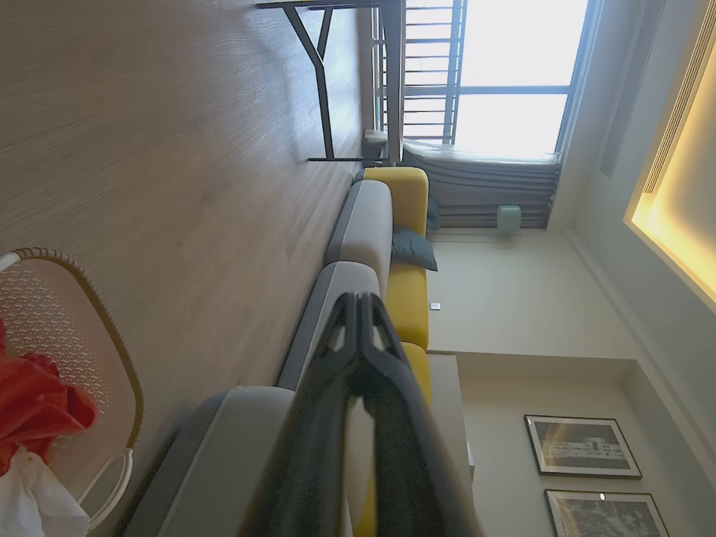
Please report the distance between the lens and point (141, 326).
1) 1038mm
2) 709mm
2)
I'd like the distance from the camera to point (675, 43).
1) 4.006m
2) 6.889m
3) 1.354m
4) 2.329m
4)
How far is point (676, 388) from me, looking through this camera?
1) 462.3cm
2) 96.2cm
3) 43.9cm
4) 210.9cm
4)
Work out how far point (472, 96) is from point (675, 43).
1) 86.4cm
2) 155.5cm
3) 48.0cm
2)
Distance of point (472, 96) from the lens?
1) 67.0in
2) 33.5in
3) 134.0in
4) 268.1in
3)
